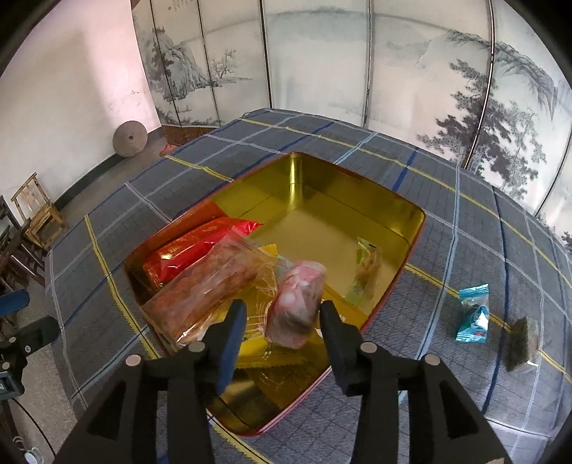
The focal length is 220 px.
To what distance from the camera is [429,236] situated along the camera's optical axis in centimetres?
22.2

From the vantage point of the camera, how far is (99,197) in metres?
1.605

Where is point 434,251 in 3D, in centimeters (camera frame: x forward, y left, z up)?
(20.8, -17.6, -0.5)

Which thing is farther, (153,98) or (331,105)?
(153,98)

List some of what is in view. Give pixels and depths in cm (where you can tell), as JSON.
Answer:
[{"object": "pink packet", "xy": [297, 303], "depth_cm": 10.4}, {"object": "plaid tablecloth", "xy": [447, 200], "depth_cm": 26.7}, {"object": "red packet", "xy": [193, 250], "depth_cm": 16.4}, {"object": "dark packet", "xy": [520, 343]}, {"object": "small green packet", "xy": [366, 271], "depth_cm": 18.5}, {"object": "painted folding screen", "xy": [322, 71], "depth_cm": 74.0}]

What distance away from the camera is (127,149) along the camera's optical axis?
1.990 metres

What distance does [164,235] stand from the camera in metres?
0.184

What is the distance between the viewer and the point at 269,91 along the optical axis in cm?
93.3

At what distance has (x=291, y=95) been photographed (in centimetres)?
90.3

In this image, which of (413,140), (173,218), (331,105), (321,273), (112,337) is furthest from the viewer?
(331,105)

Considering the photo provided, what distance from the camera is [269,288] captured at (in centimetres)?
14.7

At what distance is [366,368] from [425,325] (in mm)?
137

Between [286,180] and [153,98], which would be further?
[153,98]

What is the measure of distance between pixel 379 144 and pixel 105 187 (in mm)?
2474

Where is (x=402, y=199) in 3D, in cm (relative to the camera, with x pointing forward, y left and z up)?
(19.1, -12.0, 4.7)

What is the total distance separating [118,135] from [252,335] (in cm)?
291.5

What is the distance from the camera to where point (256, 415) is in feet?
0.401

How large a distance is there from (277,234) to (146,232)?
0.577ft
